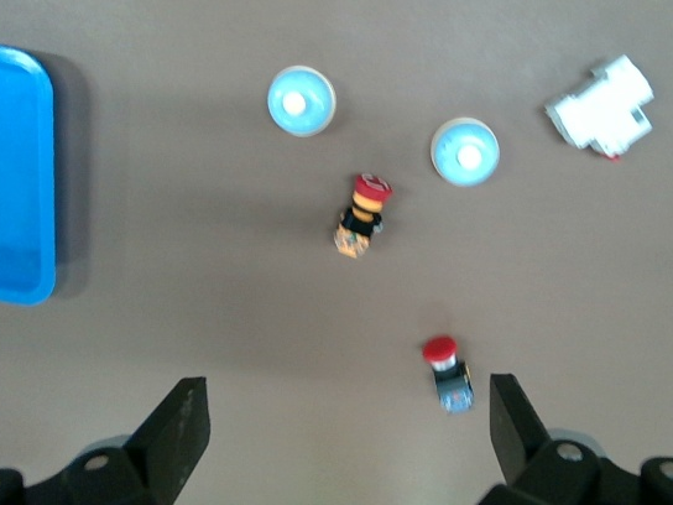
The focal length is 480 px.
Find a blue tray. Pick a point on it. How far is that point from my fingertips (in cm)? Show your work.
Where the fingertips would meet: at (348, 384), depth ≈ 16.4 cm
Blue tray: at (19, 204), depth ≈ 50.3 cm
Ahead = object depth − fingertip depth = 50.3 − 16.4 = 33.9 cm
Right of the fingertips ≈ -37.2 cm
Down from the fingertips ≈ -6.5 cm
Straight-line distance = √(ahead² + right² + down²) = √(33.9² + (-37.2)² + (-6.5)²) = 50.7 cm
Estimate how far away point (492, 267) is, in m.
0.50
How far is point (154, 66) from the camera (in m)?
0.46
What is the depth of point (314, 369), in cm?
54.0
